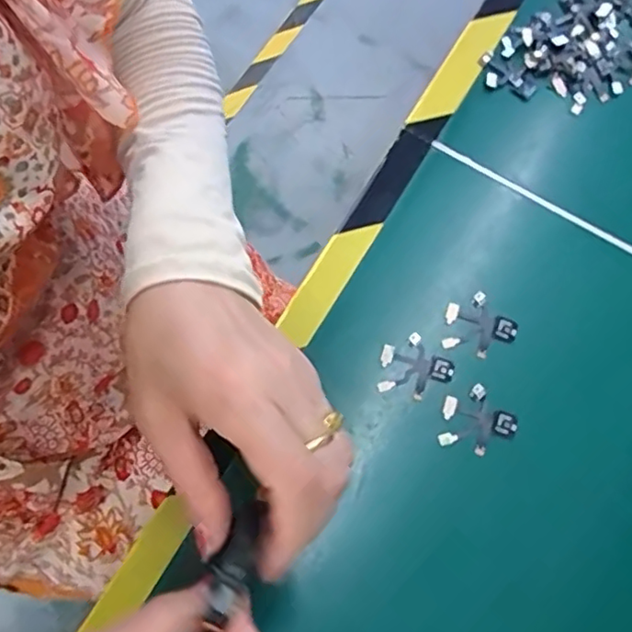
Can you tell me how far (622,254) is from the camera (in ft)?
1.011

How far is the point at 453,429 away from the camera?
287 mm

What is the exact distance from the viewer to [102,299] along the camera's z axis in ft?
1.354

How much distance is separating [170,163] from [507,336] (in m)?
0.185

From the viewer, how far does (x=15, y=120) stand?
0.759ft

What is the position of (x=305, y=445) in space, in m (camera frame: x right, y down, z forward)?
(-0.004, 0.047, 0.218)

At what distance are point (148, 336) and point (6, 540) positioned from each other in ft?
0.909

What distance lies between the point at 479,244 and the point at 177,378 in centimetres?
17.3

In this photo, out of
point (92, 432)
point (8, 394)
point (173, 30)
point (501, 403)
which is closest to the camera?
point (501, 403)

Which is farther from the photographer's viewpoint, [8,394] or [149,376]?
[8,394]

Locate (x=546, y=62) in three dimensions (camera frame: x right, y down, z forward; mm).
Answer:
(129, -142, 330)

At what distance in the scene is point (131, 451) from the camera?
44.0 centimetres

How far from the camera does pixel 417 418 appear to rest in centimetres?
28.9

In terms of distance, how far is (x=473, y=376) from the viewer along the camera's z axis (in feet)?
0.956

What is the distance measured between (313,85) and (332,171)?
20.1 centimetres

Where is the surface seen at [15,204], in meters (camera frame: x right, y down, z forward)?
(-0.125, -0.047, 0.251)

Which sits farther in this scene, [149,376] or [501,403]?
[501,403]

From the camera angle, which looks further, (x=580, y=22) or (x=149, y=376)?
(x=580, y=22)

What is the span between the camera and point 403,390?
0.291 metres

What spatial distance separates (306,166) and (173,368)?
101.3 cm

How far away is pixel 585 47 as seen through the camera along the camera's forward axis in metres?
0.332

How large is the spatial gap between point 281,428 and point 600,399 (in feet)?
0.568

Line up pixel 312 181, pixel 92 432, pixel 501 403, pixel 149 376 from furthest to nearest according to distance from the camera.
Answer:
pixel 312 181 > pixel 92 432 > pixel 501 403 > pixel 149 376
